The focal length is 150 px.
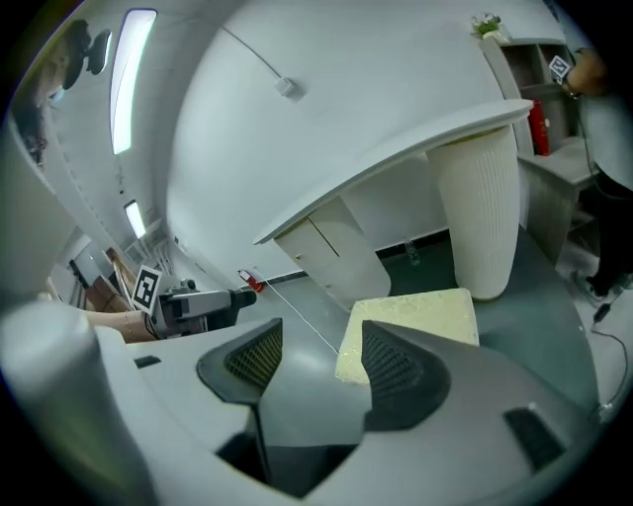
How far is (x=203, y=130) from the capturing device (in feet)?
2.944

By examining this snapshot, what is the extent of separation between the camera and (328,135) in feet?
2.413

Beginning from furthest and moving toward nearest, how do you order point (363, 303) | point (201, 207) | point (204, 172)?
1. point (201, 207)
2. point (204, 172)
3. point (363, 303)

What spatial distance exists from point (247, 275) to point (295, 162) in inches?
71.27

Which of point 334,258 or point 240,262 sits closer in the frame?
point 334,258

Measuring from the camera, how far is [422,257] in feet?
2.964

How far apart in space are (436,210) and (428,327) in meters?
0.811

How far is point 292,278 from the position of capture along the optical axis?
178.0 cm

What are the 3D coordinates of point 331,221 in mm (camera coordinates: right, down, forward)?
(57, -116, 610)

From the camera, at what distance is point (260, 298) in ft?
6.327

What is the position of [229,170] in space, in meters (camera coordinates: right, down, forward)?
(-0.761, -0.686, 1.095)

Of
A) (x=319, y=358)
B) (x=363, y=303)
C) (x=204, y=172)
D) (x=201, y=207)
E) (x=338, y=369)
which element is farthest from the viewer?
(x=201, y=207)

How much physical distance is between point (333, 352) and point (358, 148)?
4.074 ft

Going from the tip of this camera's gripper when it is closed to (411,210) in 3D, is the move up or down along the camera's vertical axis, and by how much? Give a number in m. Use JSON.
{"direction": "up", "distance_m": 0.299}

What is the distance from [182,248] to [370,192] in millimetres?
3960

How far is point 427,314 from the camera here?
1.000 feet

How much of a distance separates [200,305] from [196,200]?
202.9 cm

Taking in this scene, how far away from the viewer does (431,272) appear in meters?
0.791

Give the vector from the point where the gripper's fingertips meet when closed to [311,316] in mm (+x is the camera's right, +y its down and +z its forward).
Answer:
(-52, 506, 1075)

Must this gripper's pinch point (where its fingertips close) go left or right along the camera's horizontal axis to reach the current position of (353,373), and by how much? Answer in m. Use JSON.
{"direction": "right", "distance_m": 0.099}

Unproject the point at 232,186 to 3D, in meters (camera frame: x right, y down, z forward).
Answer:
(-0.778, -0.581, 1.200)

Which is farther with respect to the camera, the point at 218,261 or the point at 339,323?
the point at 218,261

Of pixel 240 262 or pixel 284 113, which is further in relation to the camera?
pixel 240 262

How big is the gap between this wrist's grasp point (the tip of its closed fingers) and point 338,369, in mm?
383

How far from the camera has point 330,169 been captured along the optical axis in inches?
34.00

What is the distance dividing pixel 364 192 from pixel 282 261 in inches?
45.83

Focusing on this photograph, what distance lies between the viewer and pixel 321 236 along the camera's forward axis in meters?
0.610
